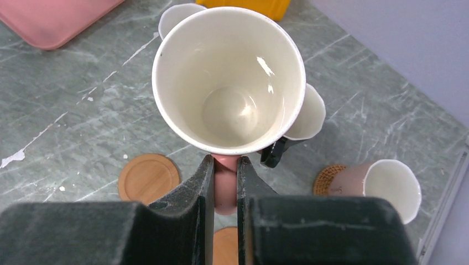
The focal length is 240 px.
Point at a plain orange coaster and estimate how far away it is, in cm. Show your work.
Location: (149, 179)
Edge pixels: (119, 193), (173, 163)
Size in the image = √((173 - 119)² + (193 - 163)²) = 62 px
Real size ≈ 8.8 cm
Distance = focal length × real size / size in the image = 240 × 8.8 / 62 = 34.1 cm
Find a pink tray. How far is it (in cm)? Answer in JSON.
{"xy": [47, 21], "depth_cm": 40.4}
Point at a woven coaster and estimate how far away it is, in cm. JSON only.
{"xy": [324, 178], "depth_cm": 41.0}
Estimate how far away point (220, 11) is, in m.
0.13
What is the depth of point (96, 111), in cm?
38.1
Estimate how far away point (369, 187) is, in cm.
33.3
